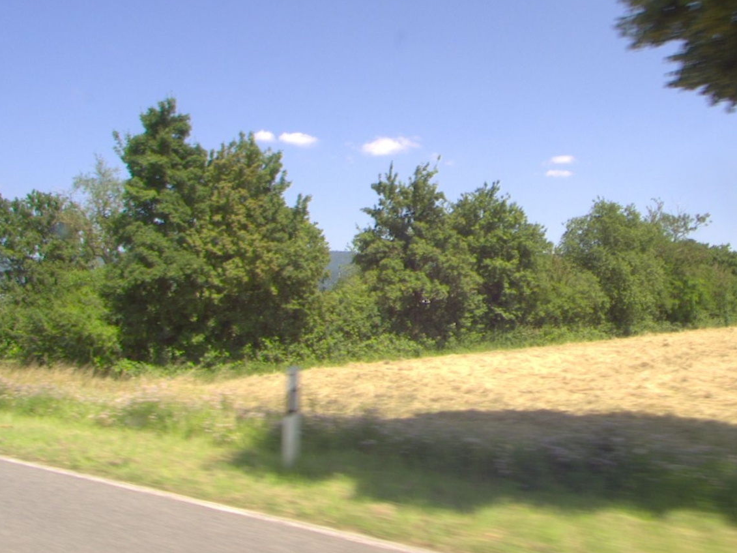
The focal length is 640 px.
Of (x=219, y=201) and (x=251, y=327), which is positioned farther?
(x=251, y=327)

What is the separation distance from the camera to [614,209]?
172 ft

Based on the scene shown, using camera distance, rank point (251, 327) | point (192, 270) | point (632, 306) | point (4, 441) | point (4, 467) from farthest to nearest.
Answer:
point (632, 306) > point (251, 327) > point (192, 270) > point (4, 441) > point (4, 467)

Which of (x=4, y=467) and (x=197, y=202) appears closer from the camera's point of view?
(x=4, y=467)

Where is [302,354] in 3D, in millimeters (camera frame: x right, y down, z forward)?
(-3160, 3722, 32119)

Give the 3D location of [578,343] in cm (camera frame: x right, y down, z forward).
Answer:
(1613, 489, 4732)

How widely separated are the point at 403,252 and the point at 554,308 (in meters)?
13.9

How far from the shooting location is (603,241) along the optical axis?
171 feet

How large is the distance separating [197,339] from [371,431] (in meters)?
20.3

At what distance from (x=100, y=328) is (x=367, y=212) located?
1881cm

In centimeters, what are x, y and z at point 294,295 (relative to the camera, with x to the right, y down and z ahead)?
(-349, 91, 3176)

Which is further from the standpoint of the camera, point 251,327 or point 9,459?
point 251,327

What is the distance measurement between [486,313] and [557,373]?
54.1 feet

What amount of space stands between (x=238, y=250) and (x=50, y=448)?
65.6 ft

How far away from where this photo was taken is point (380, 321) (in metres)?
35.4

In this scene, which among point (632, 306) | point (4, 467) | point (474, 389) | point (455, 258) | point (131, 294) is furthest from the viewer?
point (632, 306)

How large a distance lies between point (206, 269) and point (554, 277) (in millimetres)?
29578

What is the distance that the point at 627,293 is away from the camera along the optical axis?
166 ft

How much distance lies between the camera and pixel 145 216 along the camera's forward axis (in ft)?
87.6

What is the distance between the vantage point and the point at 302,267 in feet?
101

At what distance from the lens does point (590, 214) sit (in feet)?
177

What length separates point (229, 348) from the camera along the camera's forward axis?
2977 cm

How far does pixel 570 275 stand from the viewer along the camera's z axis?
4839 centimetres
